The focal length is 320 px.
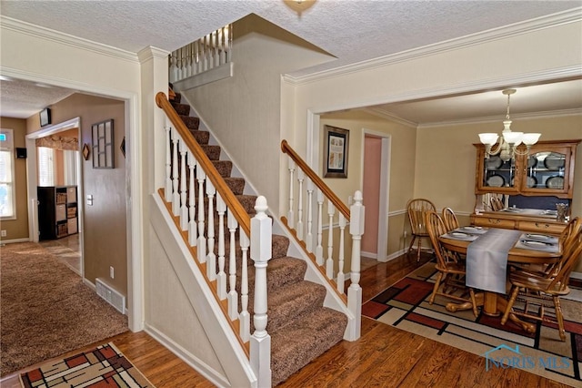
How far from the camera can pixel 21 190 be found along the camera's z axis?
20.2 feet

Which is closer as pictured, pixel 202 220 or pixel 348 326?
pixel 202 220

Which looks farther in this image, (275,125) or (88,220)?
(88,220)

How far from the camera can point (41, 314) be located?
3.12 m

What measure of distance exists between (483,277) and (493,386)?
1.11 meters

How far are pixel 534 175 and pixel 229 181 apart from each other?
4.46m

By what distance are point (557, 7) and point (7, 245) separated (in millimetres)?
8143

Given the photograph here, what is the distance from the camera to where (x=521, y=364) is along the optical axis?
242 cm

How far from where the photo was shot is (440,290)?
152 inches

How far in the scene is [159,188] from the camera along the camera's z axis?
2625mm

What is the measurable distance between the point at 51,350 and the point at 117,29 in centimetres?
247

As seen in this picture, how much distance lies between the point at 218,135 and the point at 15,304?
278cm

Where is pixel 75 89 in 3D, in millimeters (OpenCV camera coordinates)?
(-1599, -774, 2383)

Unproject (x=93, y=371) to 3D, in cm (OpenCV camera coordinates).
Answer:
(-140, 125, 227)

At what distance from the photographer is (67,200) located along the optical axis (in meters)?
6.87

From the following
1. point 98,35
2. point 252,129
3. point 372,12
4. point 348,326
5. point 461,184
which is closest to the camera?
point 372,12

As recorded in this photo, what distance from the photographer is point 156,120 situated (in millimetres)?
2598

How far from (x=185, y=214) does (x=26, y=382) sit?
1501 mm

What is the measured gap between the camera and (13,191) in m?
6.04

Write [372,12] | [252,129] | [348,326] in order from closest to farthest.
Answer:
[372,12] → [348,326] → [252,129]

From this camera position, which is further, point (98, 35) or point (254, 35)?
point (254, 35)

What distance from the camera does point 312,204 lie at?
3209 millimetres

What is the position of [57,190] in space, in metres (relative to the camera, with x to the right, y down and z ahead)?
(-4.79, -0.07, 6.58)
